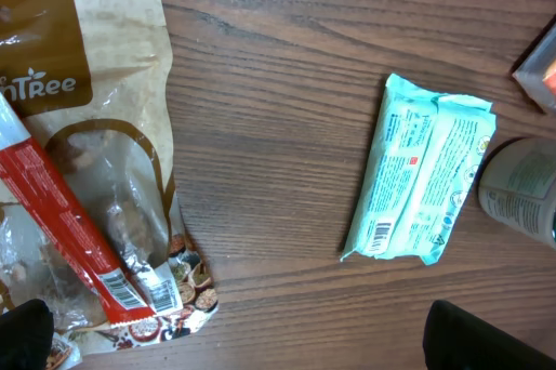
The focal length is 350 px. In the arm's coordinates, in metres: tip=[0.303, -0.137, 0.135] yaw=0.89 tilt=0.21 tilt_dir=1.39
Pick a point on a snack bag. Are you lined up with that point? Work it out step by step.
Snack bag: pixel (74, 53)
Spot straight below the gripper: (190, 170)
Offset right in the picture ~ -0.059 m
Offset up in the picture ~ 0.070 m
Picture right, in the arm's axes = (cos(yaw), sin(yaw)) = (cos(0.89), sin(0.89)) = (0.629, 0.777)
Picture up, in the arm's axes = (-sin(yaw), cos(yaw)) = (-0.777, 0.629)
Move = offset right * picture right + offset up * picture up = -0.059 * (0.629, 0.777) + 0.070 * (-0.777, 0.629) = (-0.092, -0.002) m
Target = tip + move = (0.303, -0.137) + (-0.092, -0.002) = (0.211, -0.139) m
Length of the move = sqrt((-0.092)**2 + (-0.002)**2) = 0.092 m
Lined up (within 0.02 m)? 0.092 >= 0.02, so no
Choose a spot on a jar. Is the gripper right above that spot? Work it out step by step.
Jar: pixel (528, 184)
Spot straight below the gripper: (190, 170)
Offset right in the picture ~ 0.218 m
Offset up in the picture ~ -0.007 m
Picture right, in the arm's axes = (cos(yaw), sin(yaw)) = (cos(0.89), sin(0.89)) = (0.629, 0.777)
Picture up, in the arm's axes = (-sin(yaw), cos(yaw)) = (-0.777, 0.629)
Move = offset right * picture right + offset up * picture up = 0.218 * (0.629, 0.777) + (-0.007) * (-0.777, 0.629) = (0.143, 0.165) m
Target = tip + move = (0.303, -0.137) + (0.143, 0.165) = (0.446, 0.028) m
Length of the move = sqrt(0.143**2 + 0.165**2) = 0.218 m
Lined up (within 0.02 m)? 0.218 >= 0.02, so no
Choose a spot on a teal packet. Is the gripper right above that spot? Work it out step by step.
Teal packet: pixel (437, 126)
Spot straight below the gripper: (190, 170)
Offset right in the picture ~ 0.152 m
Offset up in the picture ~ 0.030 m
Picture right, in the arm's axes = (cos(yaw), sin(yaw)) = (cos(0.89), sin(0.89)) = (0.629, 0.777)
Picture up, in the arm's axes = (-sin(yaw), cos(yaw)) = (-0.777, 0.629)
Move = offset right * picture right + offset up * picture up = 0.152 * (0.629, 0.777) + 0.030 * (-0.777, 0.629) = (0.072, 0.137) m
Target = tip + move = (0.303, -0.137) + (0.072, 0.137) = (0.375, 0.000) m
Length of the move = sqrt(0.072**2 + 0.137**2) = 0.155 m
Lined up (within 0.02 m)? 0.155 >= 0.02, so no
